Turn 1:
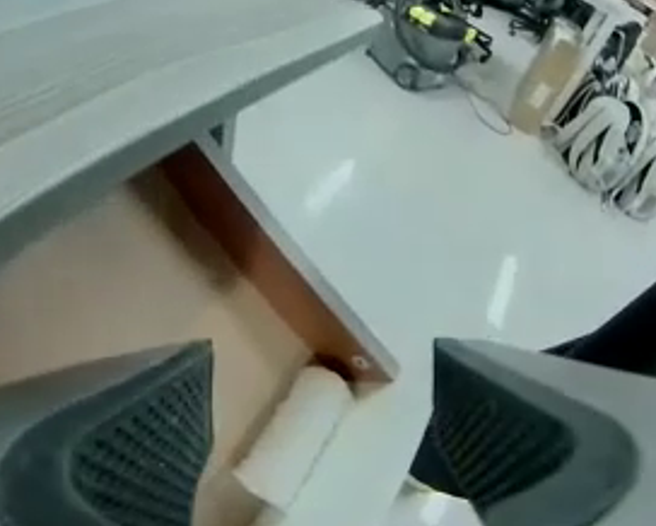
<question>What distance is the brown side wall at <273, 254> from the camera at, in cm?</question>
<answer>21.9 cm</answer>
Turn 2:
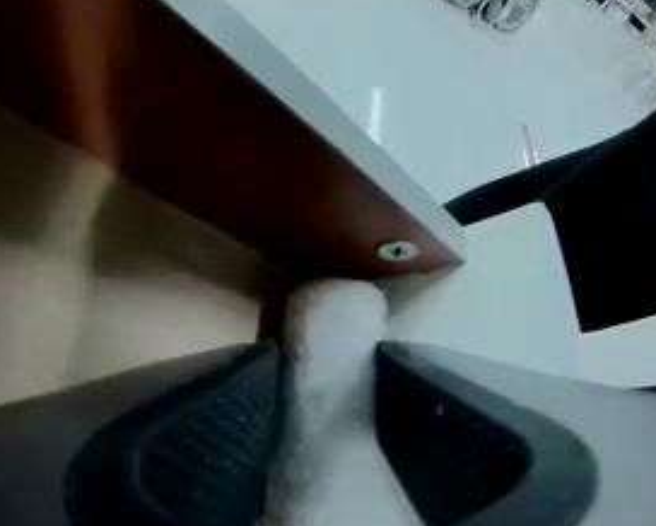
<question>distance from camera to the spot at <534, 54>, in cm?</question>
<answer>144.0 cm</answer>
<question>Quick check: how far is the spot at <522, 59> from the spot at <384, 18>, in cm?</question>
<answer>76.2 cm</answer>
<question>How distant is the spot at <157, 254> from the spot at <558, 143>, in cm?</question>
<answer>160.3 cm</answer>
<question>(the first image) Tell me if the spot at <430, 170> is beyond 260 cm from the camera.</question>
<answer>no</answer>
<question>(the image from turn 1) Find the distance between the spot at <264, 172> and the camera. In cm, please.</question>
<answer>111.5 cm</answer>
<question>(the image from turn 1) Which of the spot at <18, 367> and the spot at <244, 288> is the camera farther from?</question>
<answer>the spot at <244, 288></answer>
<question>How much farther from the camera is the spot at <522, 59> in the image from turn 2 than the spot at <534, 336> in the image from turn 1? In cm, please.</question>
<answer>35.9 cm</answer>
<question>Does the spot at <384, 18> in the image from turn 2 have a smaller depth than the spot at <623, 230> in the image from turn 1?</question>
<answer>yes</answer>
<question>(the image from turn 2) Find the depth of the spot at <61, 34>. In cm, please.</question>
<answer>5.3 cm</answer>
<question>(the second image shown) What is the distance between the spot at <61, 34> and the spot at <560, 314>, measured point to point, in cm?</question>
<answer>14.7 cm</answer>
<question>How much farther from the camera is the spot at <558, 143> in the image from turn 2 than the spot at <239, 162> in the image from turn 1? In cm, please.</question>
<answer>16.8 cm</answer>
